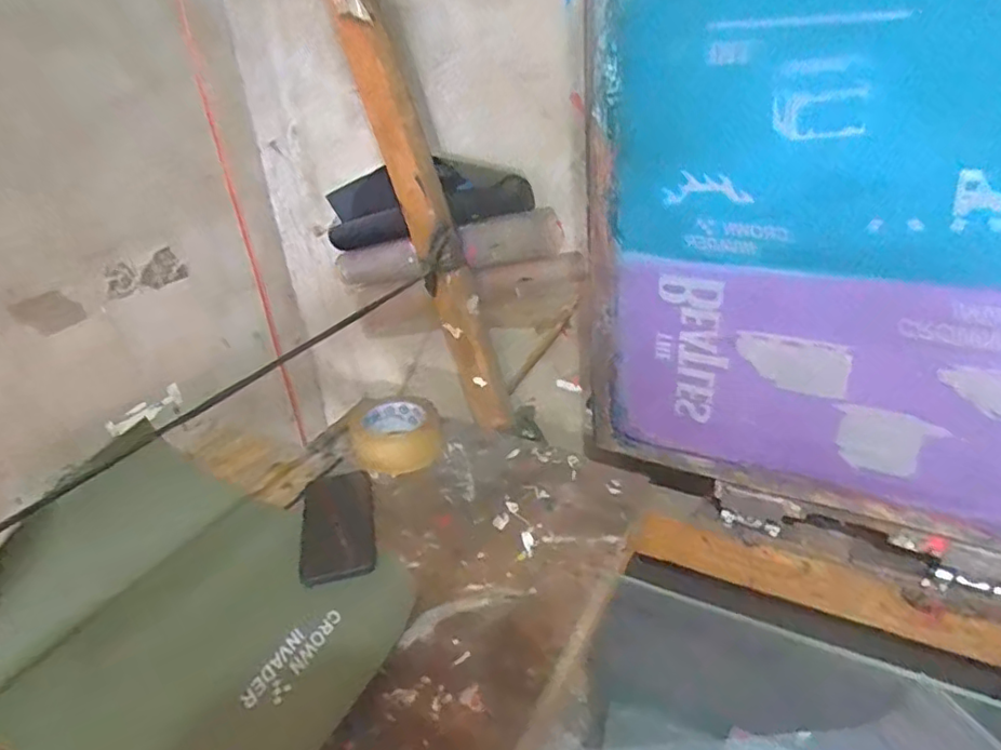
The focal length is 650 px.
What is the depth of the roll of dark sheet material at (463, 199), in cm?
81.2
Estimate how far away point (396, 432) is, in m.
0.810
